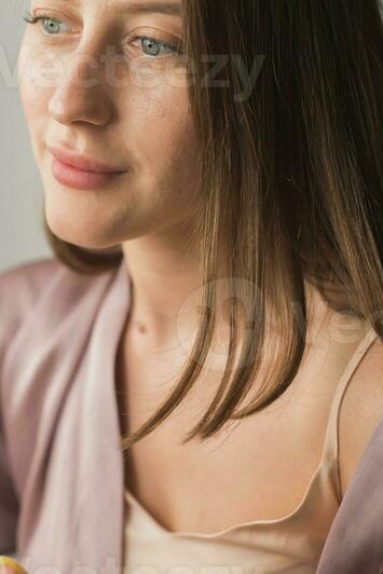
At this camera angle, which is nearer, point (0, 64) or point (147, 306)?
point (147, 306)

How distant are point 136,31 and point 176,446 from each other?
0.99 ft

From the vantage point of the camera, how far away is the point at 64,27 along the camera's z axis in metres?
0.82

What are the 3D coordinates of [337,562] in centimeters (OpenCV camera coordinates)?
(9, 18, 81)

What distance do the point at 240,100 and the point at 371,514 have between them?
271mm

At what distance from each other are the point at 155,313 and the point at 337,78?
0.77ft

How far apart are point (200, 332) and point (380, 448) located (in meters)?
0.14

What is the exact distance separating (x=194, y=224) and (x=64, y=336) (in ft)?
0.64

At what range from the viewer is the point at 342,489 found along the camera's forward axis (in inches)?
33.3

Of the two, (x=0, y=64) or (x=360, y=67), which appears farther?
(x=0, y=64)

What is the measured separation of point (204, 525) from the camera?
886 mm

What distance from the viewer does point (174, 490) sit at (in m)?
0.91

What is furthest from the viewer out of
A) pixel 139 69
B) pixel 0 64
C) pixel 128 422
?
pixel 0 64

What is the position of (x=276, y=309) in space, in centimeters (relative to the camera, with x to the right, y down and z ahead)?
(6, 2, 86)

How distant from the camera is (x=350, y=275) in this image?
838mm

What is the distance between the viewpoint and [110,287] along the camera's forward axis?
1.03 meters

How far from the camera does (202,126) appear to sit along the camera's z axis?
784 millimetres

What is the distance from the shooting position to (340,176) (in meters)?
0.82

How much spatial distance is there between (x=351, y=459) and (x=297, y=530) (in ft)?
0.20

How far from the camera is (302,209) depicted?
84 cm

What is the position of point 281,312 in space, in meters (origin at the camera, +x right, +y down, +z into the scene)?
(0.06, 0.02, 0.86)

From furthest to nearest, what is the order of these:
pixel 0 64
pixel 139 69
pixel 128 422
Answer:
pixel 0 64 > pixel 128 422 > pixel 139 69

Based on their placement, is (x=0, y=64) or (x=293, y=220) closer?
(x=293, y=220)
